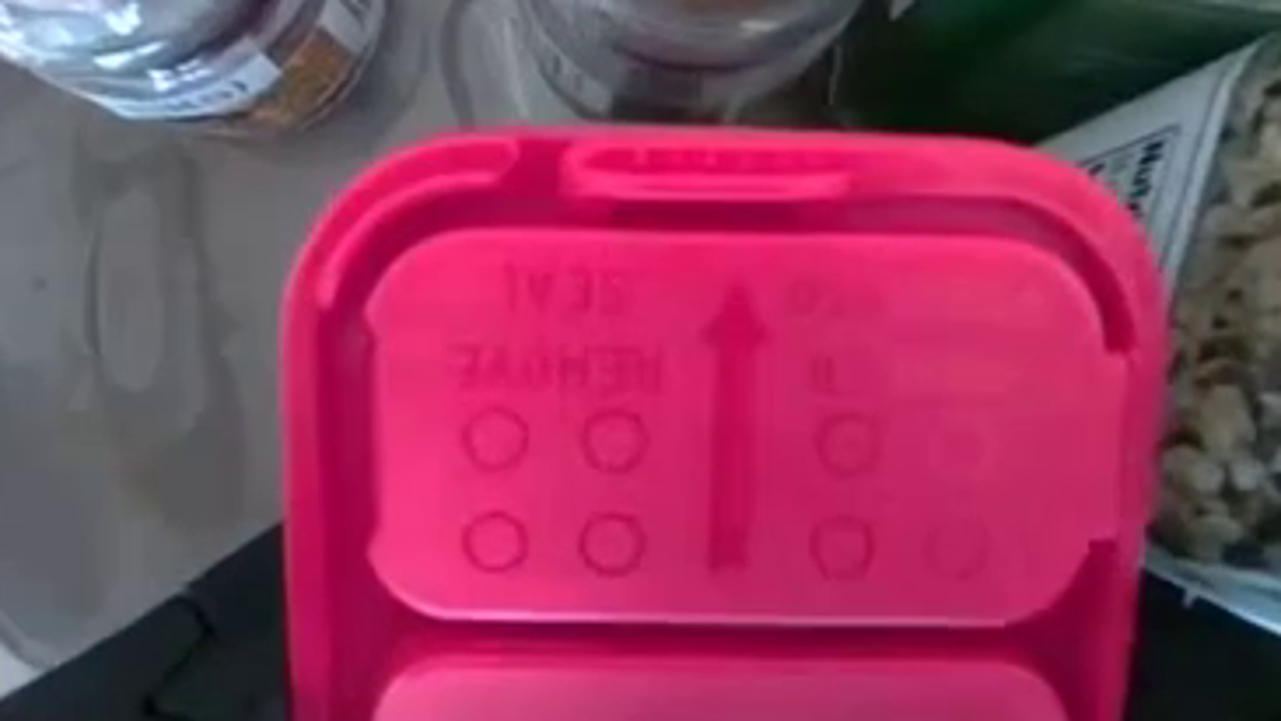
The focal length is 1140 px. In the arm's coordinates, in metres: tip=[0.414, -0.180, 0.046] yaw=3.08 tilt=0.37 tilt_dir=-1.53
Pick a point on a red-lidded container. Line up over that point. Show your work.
Red-lidded container: pixel (715, 526)
Where the gripper would land: (659, 502)
Offset right in the picture ≈ 0.001 m
Offset up in the picture ≈ 0.006 m (as if seen from straight overhead; perspective puts the point's pixel below the landing spot)
Picture right, in the arm's axes = (cos(yaw), sin(yaw)) = (cos(3.08), sin(3.08)) = (-0.998, 0.062)
Picture up, in the arm's axes = (-sin(yaw), cos(yaw)) = (-0.062, -0.998)
Move = offset right × picture right + offset up × picture up = 0.001 × (-0.998, 0.062) + 0.006 × (-0.062, -0.998) = (-0.001, -0.006) m
New position = tip + move = (0.414, -0.180) + (-0.001, -0.006) = (0.413, -0.186) m
Length of the move = √((-0.001)² + (-0.006)²) = 0.006 m
Lined up before the move (within 0.02 m)? 0.006 < 0.02, so yes
